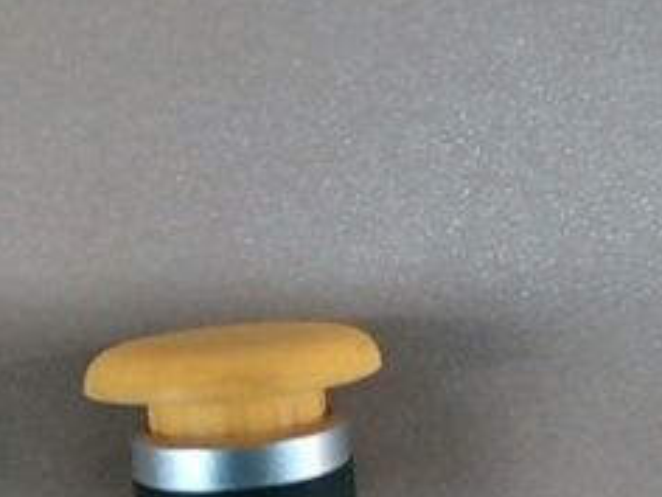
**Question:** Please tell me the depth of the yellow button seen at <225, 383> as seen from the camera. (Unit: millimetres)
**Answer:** The yellow button seen at <225, 383> sits about 144 millimetres away.

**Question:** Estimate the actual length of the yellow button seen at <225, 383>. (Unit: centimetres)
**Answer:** 3.5 centimetres, roughly.

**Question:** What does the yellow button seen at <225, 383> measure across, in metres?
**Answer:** About 0.016 metres across.

